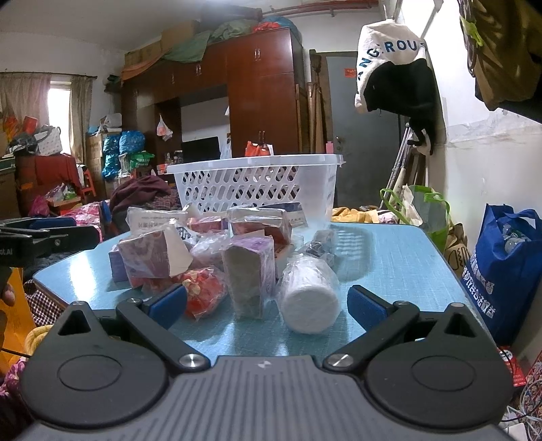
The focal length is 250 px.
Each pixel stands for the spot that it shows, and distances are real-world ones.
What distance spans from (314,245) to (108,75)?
4637mm

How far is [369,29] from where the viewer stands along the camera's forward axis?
105.4 centimetres

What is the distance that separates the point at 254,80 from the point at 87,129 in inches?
104.34

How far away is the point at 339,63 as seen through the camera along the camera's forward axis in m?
2.346

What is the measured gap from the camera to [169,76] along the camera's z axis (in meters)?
2.746

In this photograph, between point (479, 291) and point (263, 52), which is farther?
point (263, 52)

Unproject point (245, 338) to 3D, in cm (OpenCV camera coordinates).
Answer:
(-1.7, 8.5, 17.8)

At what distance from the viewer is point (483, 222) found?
50.4 centimetres

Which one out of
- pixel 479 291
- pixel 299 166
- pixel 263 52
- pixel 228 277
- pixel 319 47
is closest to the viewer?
pixel 228 277

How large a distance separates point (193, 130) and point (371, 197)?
100.50 inches

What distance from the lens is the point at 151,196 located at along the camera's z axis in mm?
1448

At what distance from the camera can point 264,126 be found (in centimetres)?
255.3

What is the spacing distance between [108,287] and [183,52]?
3.369 m

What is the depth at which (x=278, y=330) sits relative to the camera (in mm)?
185

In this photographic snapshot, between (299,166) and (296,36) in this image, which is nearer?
(299,166)

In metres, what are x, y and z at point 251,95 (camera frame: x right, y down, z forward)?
(-0.178, -1.427, 2.491)

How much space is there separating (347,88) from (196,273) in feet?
9.392

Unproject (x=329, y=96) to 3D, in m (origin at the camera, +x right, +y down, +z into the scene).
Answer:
(0.694, -1.477, 2.554)

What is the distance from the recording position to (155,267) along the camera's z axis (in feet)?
0.671

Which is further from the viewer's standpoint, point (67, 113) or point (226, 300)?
point (67, 113)

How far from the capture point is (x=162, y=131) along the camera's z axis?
3.107 m

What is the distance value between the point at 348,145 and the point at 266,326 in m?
2.754

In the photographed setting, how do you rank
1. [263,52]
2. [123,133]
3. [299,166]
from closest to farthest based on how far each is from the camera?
[299,166]
[263,52]
[123,133]
